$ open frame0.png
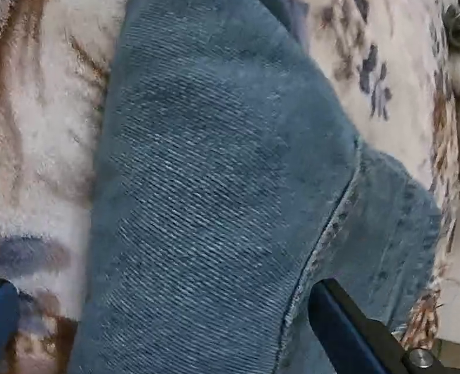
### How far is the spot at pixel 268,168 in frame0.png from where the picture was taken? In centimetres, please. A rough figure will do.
That's 10 centimeters.

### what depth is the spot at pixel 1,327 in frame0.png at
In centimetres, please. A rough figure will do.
About 8 centimeters.

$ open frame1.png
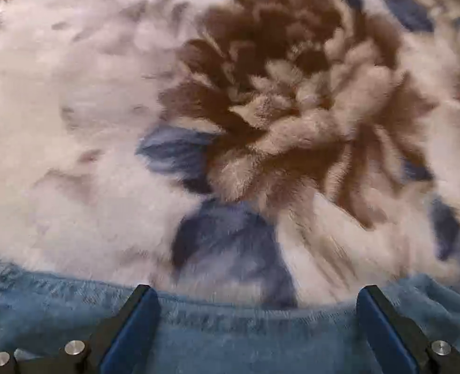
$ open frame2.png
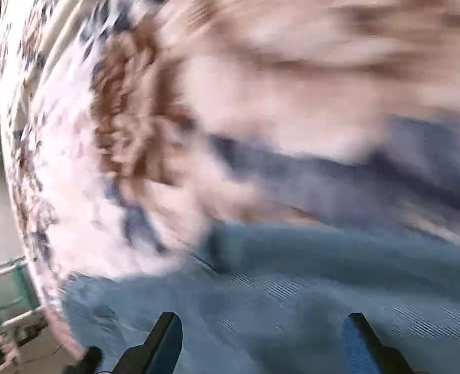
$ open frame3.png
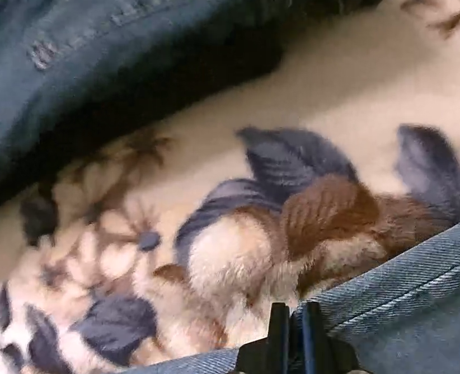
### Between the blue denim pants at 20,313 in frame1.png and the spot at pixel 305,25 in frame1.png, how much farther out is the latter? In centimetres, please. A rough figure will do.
Depth difference is 4 centimeters.

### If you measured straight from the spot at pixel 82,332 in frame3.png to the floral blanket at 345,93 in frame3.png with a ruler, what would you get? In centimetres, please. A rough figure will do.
That's roughly 20 centimeters.

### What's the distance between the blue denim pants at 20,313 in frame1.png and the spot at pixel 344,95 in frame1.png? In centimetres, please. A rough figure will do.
Around 20 centimeters.

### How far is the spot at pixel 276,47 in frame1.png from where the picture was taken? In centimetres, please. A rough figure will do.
Approximately 14 centimeters.

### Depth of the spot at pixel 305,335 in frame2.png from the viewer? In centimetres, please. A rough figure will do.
Roughly 12 centimeters.

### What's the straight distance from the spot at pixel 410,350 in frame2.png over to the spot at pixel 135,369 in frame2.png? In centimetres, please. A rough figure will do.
approx 9 centimeters

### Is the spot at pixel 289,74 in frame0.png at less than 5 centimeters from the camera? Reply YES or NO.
NO

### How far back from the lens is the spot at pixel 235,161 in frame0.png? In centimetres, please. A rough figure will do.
Estimated at 10 centimeters.

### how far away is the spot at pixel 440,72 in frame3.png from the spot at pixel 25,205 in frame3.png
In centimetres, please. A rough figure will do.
My estimate is 28 centimeters.

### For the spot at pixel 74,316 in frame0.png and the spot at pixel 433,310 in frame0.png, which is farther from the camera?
It would be the spot at pixel 433,310 in frame0.png.

